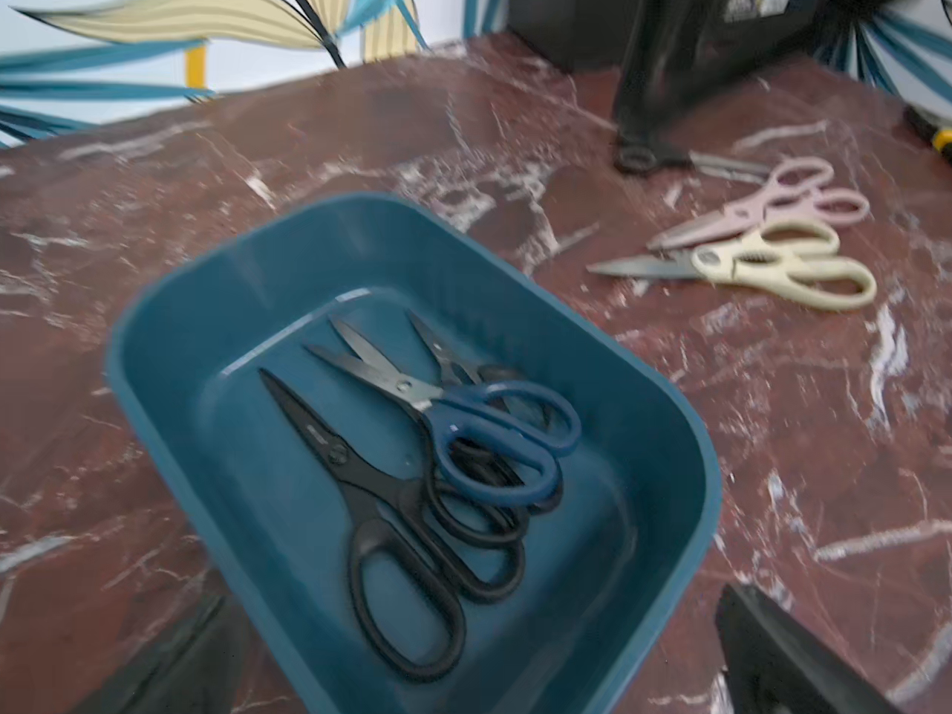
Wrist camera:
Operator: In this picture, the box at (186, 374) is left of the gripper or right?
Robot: left
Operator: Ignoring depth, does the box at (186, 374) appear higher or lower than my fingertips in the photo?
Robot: higher
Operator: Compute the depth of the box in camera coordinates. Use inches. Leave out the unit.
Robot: 10.1
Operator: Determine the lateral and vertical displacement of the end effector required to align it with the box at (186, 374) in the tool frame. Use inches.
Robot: 5.9 left, 2.0 down
